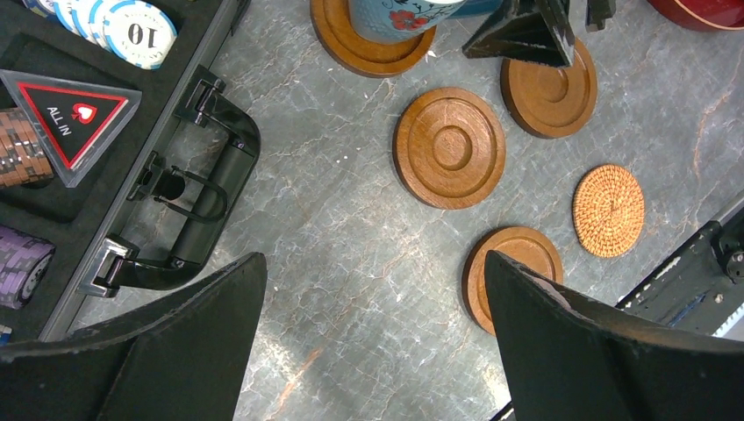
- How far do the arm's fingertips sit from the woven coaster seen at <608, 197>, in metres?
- 0.356 m.
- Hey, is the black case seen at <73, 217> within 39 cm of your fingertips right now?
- Yes.
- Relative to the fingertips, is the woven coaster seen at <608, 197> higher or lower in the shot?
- Higher.
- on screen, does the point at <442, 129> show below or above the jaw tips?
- Above.
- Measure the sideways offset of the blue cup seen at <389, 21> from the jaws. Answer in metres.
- Right: 0.011 m.
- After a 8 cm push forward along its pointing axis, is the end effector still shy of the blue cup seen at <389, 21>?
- Yes.
